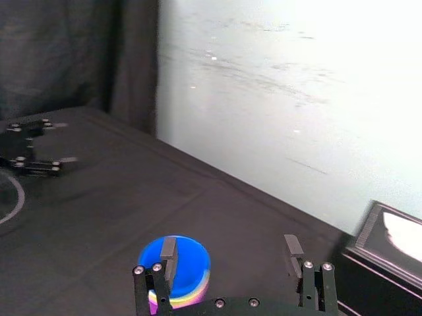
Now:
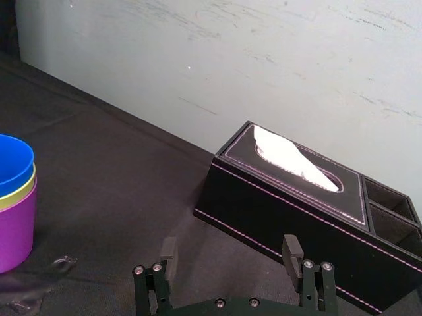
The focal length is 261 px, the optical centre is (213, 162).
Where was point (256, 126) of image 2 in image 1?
[385, 212]
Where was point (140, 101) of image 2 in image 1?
[249, 161]
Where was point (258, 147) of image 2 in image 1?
[391, 237]
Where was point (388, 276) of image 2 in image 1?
out of view
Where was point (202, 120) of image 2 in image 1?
[310, 180]
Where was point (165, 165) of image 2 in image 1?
hidden
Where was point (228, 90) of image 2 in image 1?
[339, 151]
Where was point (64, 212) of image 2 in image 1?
[210, 288]
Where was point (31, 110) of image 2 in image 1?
[174, 187]
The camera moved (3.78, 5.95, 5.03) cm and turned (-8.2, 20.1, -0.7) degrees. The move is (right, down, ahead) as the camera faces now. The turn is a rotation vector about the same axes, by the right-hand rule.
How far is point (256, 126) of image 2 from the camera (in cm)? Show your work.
Match in image 1: (385, 212)
Lens distortion: small
With the camera's turn undone = (385, 212) rotated by (8.2, -20.1, 0.7) degrees = (273, 171)
Disparity in y = 171 - 126 = 45 px
Pixels from centre = 171 - 162 = 9 px
Depth = (focal length * move down - pixels from centre * move ahead) / disparity = (261 * 5.95 - 9 * 5.03) / 45 = (1552.95 - 45.27) / 45 = 1507.68 / 45 = 33.5 cm
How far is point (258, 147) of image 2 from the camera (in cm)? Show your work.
Match in image 1: (391, 237)
Lens distortion: small
With the camera's turn undone = (391, 237) rotated by (8.2, -20.1, 0.7) degrees = (276, 191)
Disparity in y = 191 - 147 = 44 px
Pixels from centre = 191 - 162 = 29 px
Depth = (focal length * move down - pixels from centre * move ahead) / disparity = (261 * 5.95 - 29 * 5.03) / 44 = (1552.95 - 145.87) / 44 = 1407.08 / 44 = 32.0 cm
